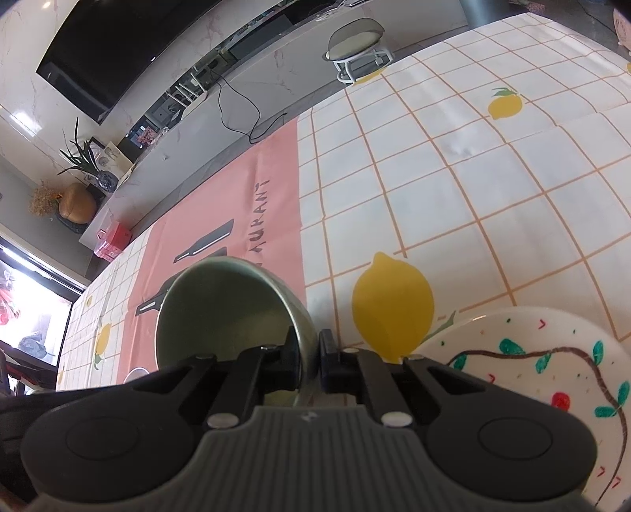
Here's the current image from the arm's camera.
Which of the spot at <272, 134> and the spot at <289, 381> is the camera farther from? I think the spot at <272, 134>.
What distance is the spot at <463, 335> from the camera at? Answer in mm. Around 119 mm.
What distance is the spot at <487, 302> from the camera at? Answer in mm. That's 128 mm.
